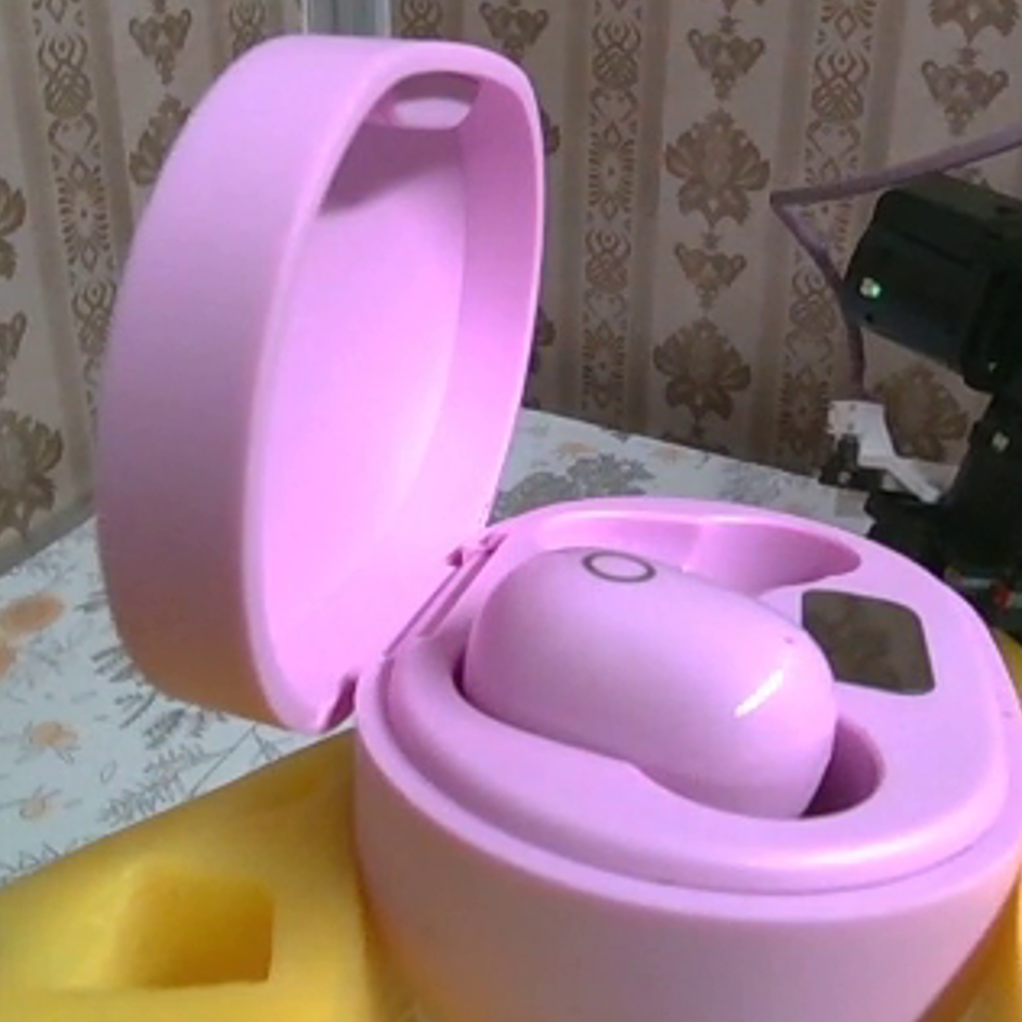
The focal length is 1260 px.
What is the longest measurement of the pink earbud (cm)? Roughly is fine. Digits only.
2
